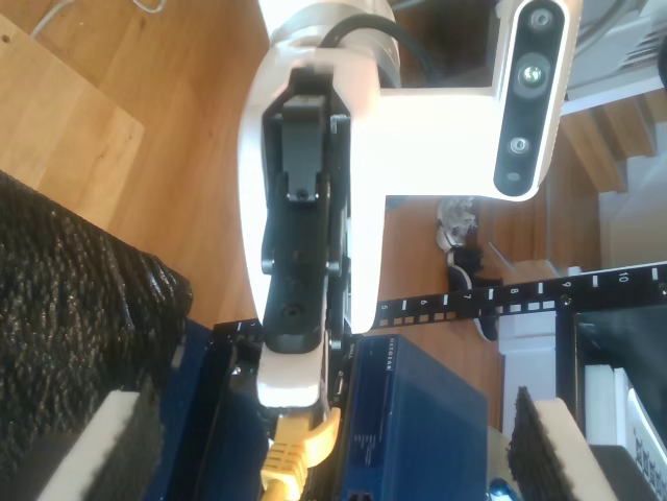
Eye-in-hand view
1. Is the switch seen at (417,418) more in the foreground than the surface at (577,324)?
Nope.
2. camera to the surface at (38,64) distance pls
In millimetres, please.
About 673 mm.
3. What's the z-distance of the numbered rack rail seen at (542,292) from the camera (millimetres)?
About 545 mm.
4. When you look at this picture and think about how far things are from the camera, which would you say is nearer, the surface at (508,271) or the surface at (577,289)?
The surface at (577,289).
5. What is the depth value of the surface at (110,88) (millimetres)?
About 1757 mm.
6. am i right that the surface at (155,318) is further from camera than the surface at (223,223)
Nope.
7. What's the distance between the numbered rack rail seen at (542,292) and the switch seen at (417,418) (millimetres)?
About 173 mm.
